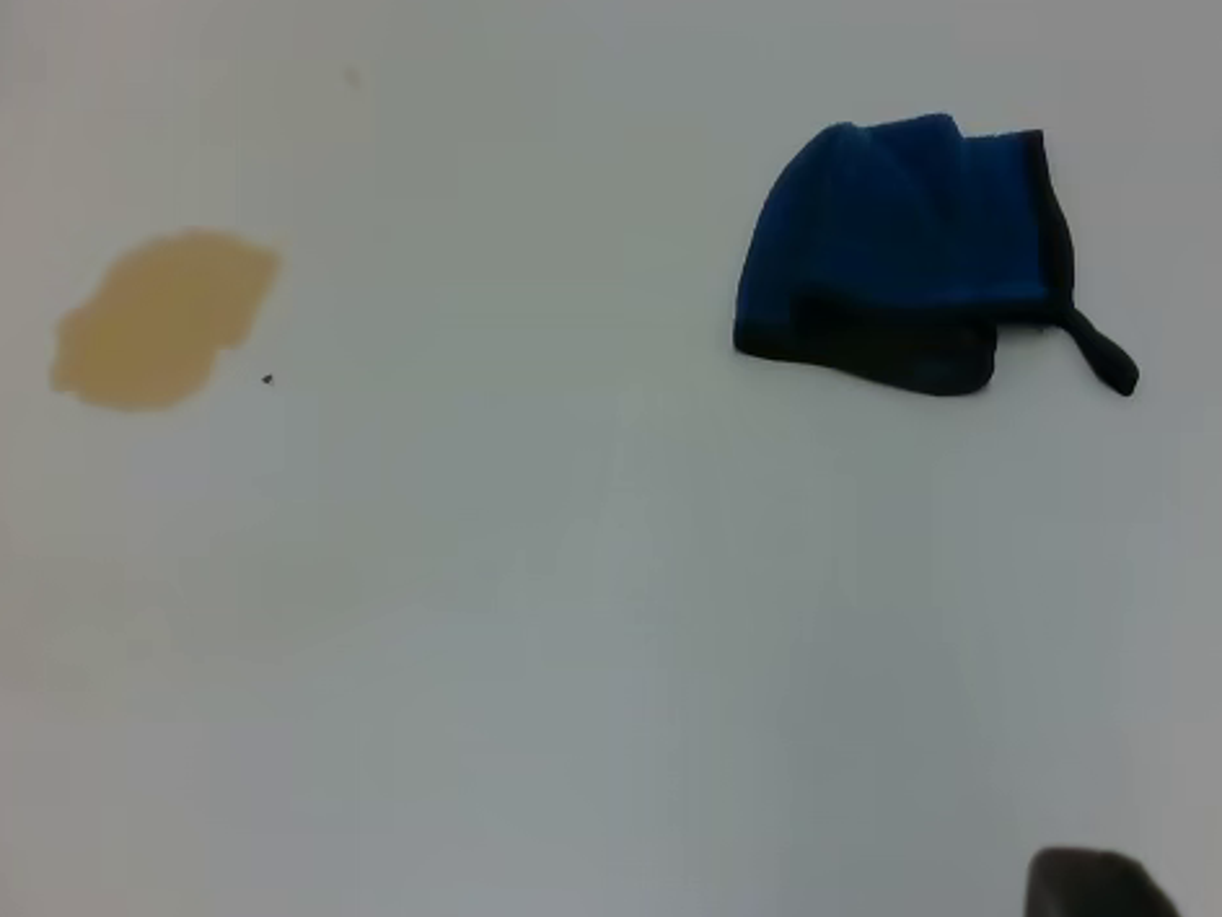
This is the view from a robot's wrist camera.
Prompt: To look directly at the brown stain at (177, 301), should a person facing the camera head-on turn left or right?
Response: right

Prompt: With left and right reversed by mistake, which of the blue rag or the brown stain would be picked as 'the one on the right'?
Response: the brown stain

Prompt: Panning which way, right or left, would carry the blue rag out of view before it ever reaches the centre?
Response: left

